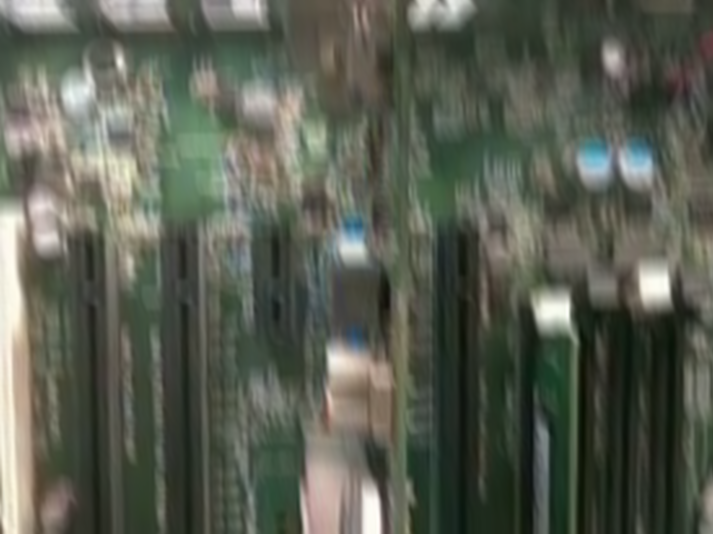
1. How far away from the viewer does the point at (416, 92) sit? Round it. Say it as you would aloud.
twenty-three centimetres
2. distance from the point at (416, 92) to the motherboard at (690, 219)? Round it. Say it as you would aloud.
seven centimetres
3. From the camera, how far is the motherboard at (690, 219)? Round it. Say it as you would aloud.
twenty-four centimetres
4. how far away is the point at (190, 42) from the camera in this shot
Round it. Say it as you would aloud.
twenty-three centimetres
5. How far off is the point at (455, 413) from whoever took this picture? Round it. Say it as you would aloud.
twenty-three centimetres
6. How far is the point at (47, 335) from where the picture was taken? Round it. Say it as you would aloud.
twenty-three centimetres
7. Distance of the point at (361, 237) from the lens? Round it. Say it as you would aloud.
twenty-three centimetres
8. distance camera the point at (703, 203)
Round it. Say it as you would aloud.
twenty-four centimetres
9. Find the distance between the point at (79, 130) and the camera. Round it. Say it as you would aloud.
twenty-three centimetres
